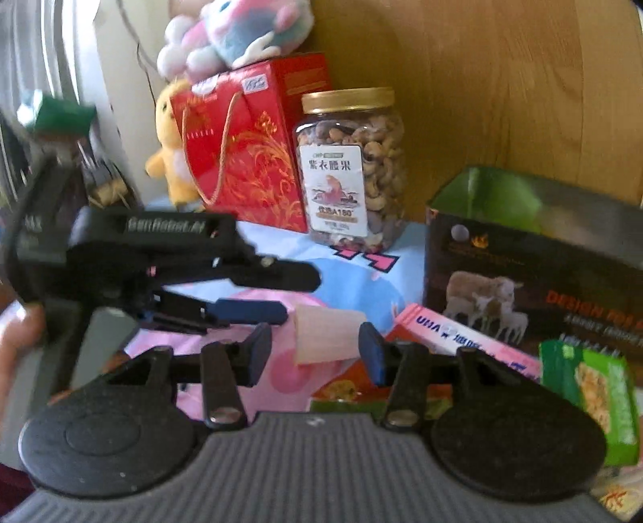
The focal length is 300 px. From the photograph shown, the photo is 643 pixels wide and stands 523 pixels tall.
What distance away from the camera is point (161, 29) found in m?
0.470

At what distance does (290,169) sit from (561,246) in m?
0.253

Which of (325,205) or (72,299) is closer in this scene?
(72,299)

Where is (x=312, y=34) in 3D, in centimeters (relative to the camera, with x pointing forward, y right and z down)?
(31.8, 0.0, -29.7)

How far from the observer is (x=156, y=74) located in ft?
1.795

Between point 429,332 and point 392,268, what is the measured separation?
0.099 meters

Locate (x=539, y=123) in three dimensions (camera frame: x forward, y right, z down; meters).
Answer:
(0.222, 0.237, -0.141)

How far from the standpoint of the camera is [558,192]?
175mm

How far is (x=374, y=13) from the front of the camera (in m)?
0.258

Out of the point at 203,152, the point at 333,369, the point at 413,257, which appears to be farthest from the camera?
the point at 203,152

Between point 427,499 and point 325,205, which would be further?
point 325,205

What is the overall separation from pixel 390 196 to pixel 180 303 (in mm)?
197

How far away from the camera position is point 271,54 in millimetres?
251

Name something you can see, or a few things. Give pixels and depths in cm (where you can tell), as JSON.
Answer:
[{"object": "cartoon cloth", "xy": [362, 277], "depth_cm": 25.1}, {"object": "pink UHA candy box", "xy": [462, 342]}, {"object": "pale wafer pack", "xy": [329, 336]}]

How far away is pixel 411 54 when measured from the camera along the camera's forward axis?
0.880 feet

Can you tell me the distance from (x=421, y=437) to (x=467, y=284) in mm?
135

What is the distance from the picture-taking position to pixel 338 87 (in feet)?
1.139

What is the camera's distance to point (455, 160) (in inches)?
12.25
